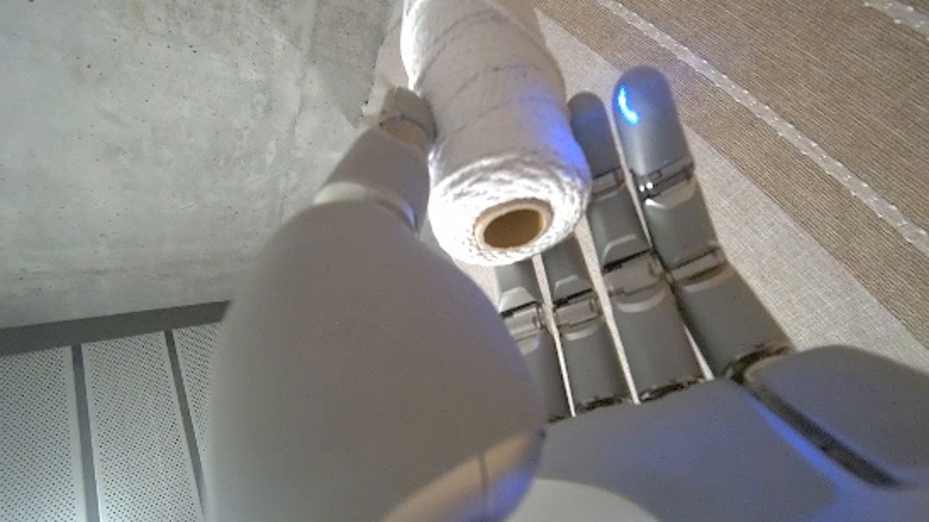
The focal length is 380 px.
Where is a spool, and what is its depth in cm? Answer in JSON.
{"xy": [495, 134], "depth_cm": 10.3}
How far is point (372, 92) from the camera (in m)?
0.98
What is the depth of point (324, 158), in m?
1.05
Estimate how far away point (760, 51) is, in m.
0.40
